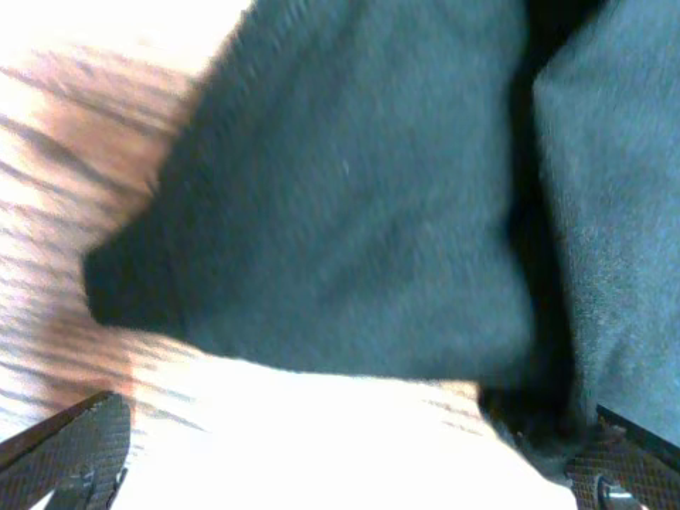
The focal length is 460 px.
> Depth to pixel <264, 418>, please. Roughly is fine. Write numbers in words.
eleven centimetres
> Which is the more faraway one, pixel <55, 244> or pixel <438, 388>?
pixel <438, 388>
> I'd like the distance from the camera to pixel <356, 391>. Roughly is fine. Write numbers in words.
eleven centimetres
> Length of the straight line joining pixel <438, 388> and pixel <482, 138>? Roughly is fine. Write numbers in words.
six centimetres
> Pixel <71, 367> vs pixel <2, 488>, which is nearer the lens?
pixel <2, 488>
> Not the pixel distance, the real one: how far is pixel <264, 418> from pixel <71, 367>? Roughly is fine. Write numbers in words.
four centimetres
